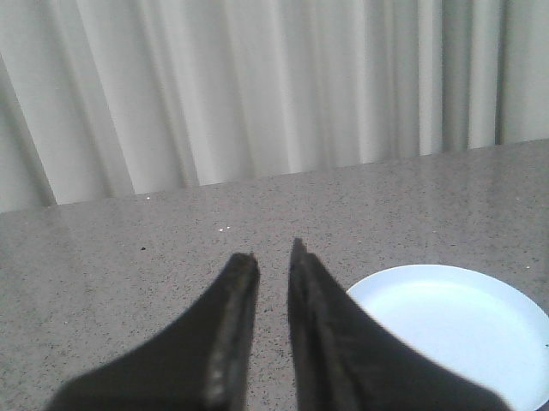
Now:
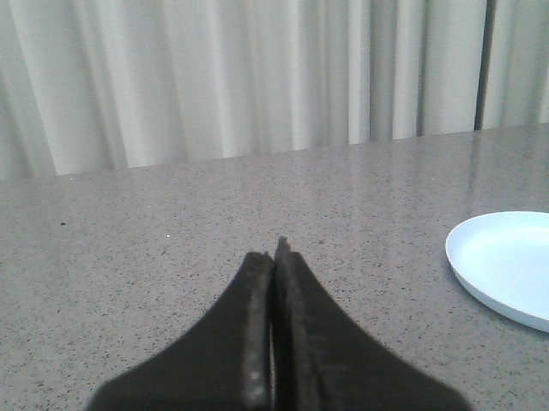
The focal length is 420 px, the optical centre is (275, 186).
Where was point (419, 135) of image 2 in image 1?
[498, 144]
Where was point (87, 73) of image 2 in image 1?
[159, 97]
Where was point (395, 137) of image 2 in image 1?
[471, 146]
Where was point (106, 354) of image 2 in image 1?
hidden
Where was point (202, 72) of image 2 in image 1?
[267, 90]
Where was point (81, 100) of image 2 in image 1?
[154, 124]
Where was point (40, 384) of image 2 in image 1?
out of view
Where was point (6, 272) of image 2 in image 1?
[96, 298]
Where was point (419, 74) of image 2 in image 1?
[498, 78]
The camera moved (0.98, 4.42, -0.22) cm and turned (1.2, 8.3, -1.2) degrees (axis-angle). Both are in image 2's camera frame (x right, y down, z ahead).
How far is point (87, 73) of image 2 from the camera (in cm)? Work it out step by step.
In image 1: (159, 97)
Lens distortion: small
Without the rotation = (159, 97) rotated by (-1.2, -8.3, 1.2) degrees = (93, 99)
Disparity in y = 99 − 73 = 26 px
Pixels from centre = 99 − 186 = -87 px
Depth = (focal length × move down − pixels from centre × move ahead) / disparity = (420 × 4.42 − (-87) × (-0.22)) / 26 = (1856.4 − 19.14) / 26 = 1837.26 / 26 = 70.7 cm
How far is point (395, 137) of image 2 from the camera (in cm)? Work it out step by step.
In image 1: (471, 146)
Lens distortion: small
Without the rotation = (471, 146) rotated by (-1.2, -8.3, 1.2) degrees = (402, 160)
Disparity in y = 160 − 137 = 23 px
Pixels from centre = 160 − 186 = -26 px
Depth = (focal length × move down − pixels from centre × move ahead) / disparity = (420 × 4.42 − (-26) × (-0.22)) / 23 = (1856.4 − 5.72) / 23 = 1850.68 / 23 = 80.5 cm
